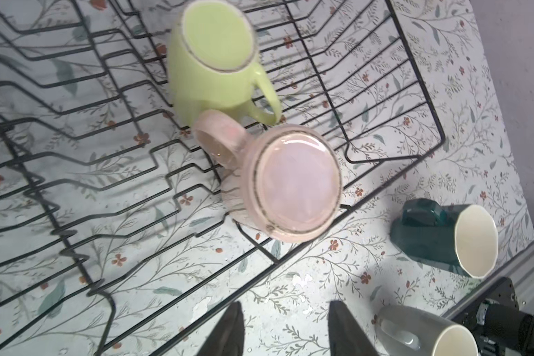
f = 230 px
The left-right offset of the pink mug at [282, 186] with respect to the end effector is 3 mm to the left.
Laterally, the dish rack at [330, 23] lies away from the gripper tips by 73 mm to the right.
The side offset from the fingertips to the yellow-green mug at [216, 71] works out to 51 mm to the left.
Measured in the wrist cam image, the yellow-green mug at [216, 71]'s vertical distance from the end effector's aim line is 80 mm up.
Depth-wise, along the approach, the pink mug at [282, 186] lies in front of the fingers by 86 mm.
